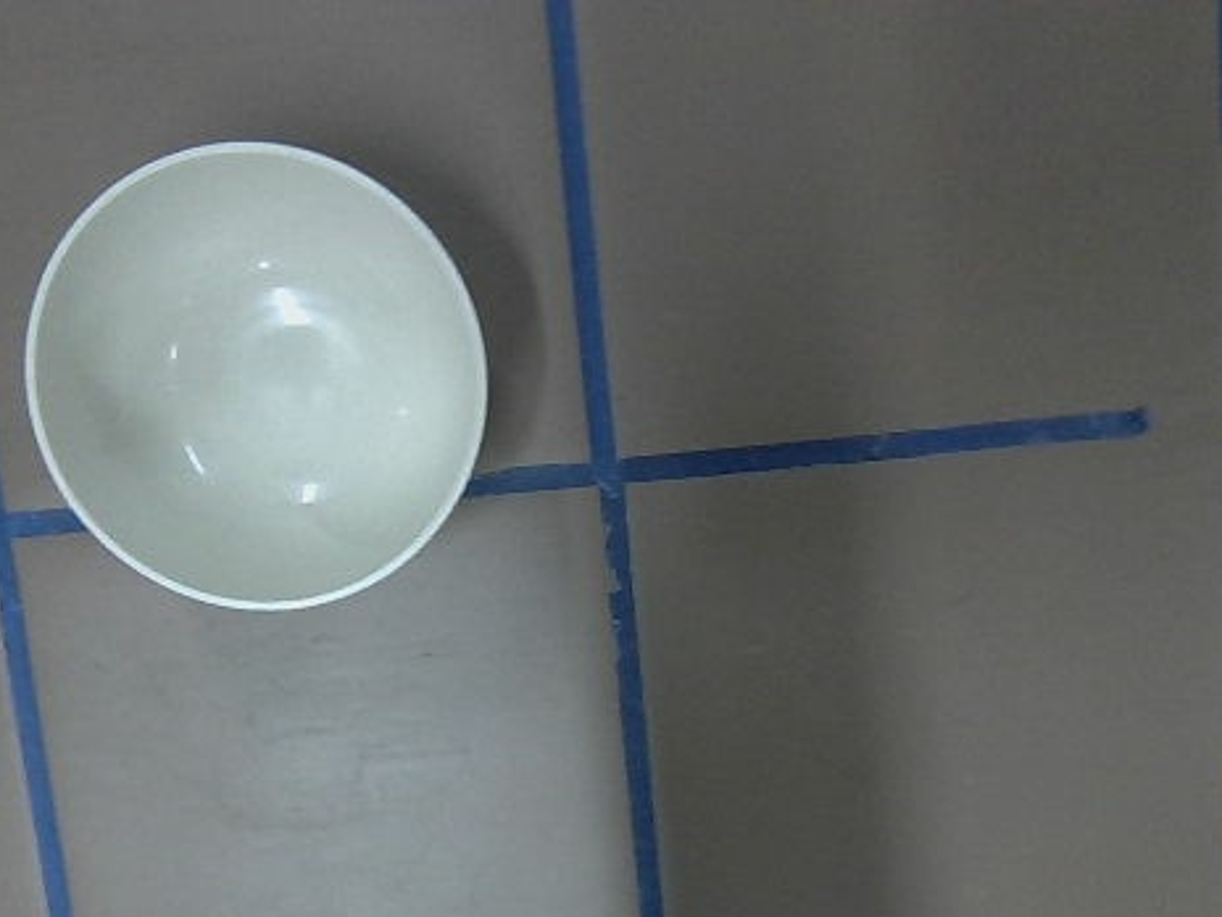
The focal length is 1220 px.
Is the width of the bowl above 9 cm? True or false?
True

